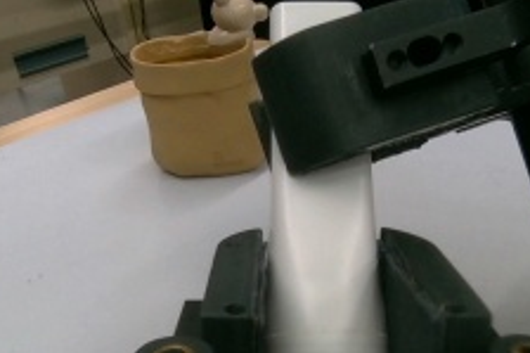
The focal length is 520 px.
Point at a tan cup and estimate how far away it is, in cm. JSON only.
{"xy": [195, 84], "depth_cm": 29.9}
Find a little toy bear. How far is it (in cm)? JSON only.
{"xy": [237, 13], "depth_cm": 31.2}
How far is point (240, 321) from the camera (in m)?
0.074
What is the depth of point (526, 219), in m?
0.283
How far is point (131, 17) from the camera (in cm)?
148.9
